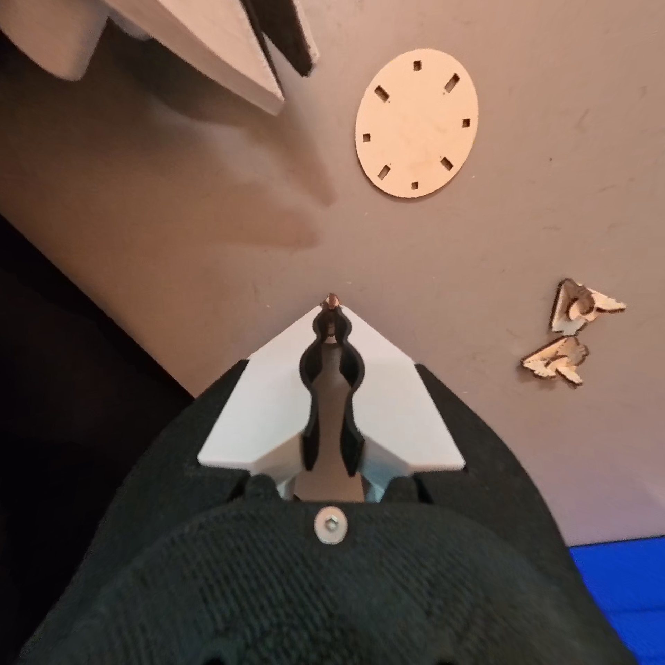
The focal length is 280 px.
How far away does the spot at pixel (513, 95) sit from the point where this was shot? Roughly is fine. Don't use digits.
Twelve centimetres.
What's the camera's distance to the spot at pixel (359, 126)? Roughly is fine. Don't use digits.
Twelve centimetres.
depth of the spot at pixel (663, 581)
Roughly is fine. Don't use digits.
Twenty-four centimetres.
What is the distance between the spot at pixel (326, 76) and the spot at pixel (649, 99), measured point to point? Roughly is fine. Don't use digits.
Fourteen centimetres.
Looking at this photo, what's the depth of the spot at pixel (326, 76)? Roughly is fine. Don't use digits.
Twelve centimetres.
